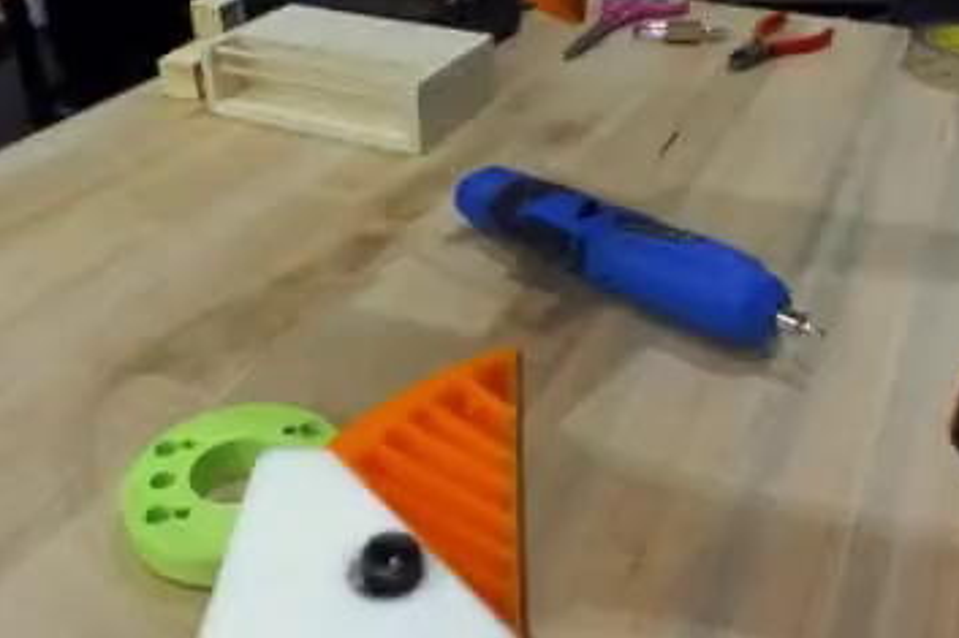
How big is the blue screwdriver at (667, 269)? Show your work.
True size ~ 21.7 cm
Opposite edges: (463, 180), (821, 336)
Apparent size = sqrt((821 - 463)**2 + (336 - 180)**2) = 391 px
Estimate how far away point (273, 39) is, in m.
0.72
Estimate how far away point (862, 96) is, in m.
0.76
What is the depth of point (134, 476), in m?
0.38
